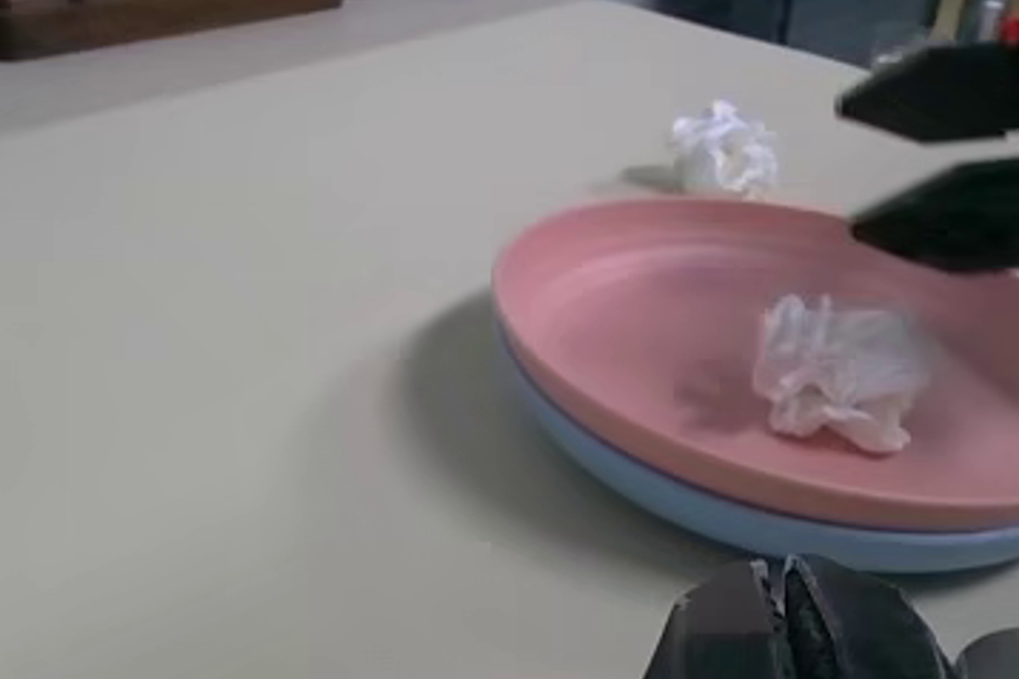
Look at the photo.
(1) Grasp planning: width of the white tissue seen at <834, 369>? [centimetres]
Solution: 4.7 centimetres.
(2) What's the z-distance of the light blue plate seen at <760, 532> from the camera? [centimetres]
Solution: 25.9 centimetres.
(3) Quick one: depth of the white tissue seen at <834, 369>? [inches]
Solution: 12.2 inches.
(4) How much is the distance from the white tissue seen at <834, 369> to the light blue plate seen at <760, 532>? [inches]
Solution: 2.8 inches.
